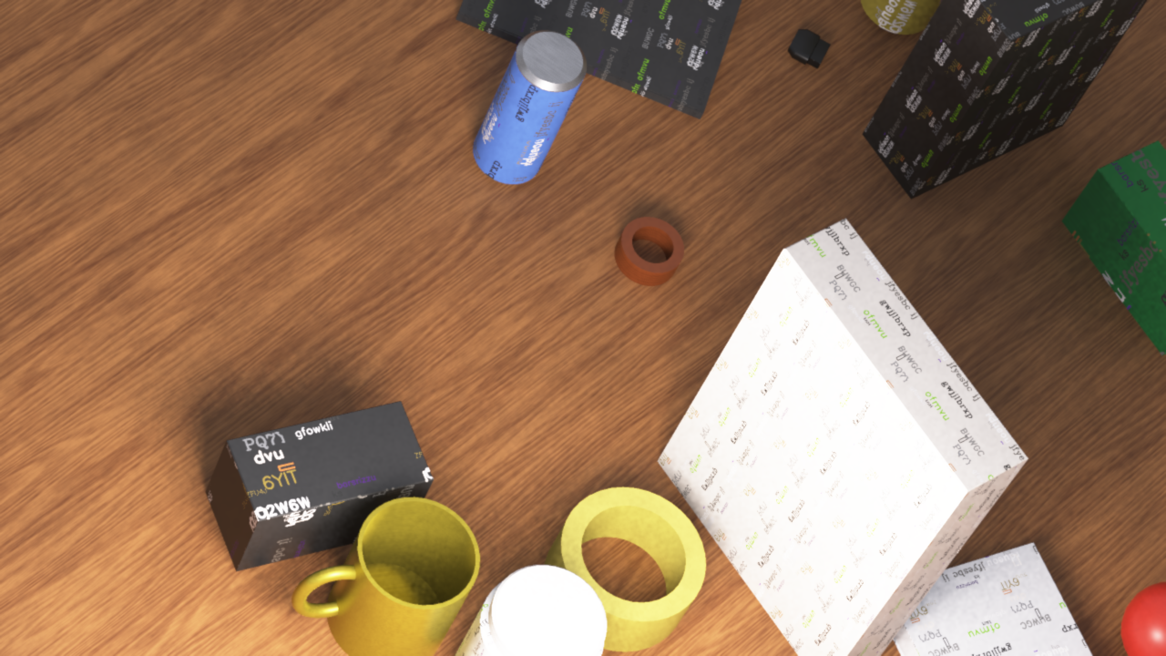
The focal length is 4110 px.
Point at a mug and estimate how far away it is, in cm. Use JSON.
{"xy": [397, 580], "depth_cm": 285.5}
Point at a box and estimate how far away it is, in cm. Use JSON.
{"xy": [313, 483], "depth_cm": 279.2}
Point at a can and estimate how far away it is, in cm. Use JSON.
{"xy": [529, 107], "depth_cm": 296.6}
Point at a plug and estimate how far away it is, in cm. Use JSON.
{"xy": [808, 47], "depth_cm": 318.5}
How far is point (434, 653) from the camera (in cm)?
283.6
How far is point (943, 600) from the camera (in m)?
2.944
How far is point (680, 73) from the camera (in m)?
3.139
